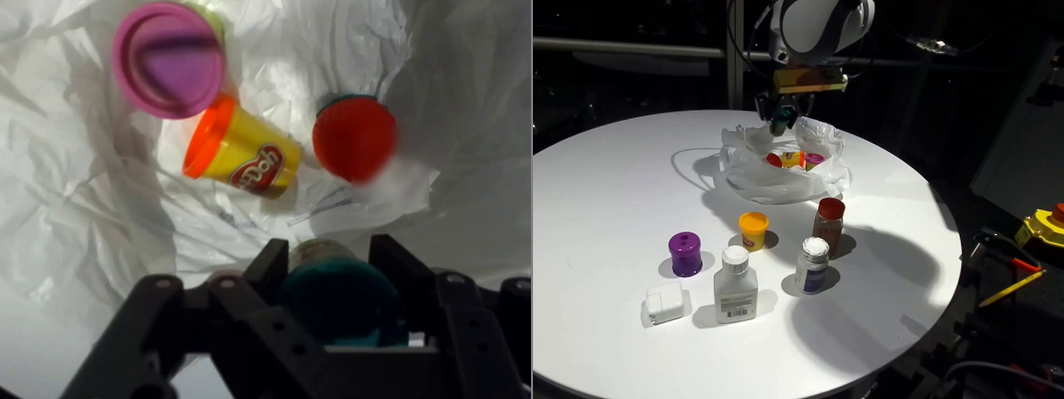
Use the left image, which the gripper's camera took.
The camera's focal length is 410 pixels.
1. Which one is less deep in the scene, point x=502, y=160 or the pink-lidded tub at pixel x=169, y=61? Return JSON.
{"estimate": "pink-lidded tub at pixel x=169, y=61"}
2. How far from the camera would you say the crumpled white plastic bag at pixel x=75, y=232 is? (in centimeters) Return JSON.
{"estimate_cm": 19.4}
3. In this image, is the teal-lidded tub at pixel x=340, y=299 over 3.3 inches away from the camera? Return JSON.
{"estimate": true}
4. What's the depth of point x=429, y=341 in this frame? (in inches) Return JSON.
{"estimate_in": 4.3}
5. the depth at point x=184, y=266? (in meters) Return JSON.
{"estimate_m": 0.274}
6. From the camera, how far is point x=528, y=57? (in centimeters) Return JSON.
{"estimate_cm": 22.0}
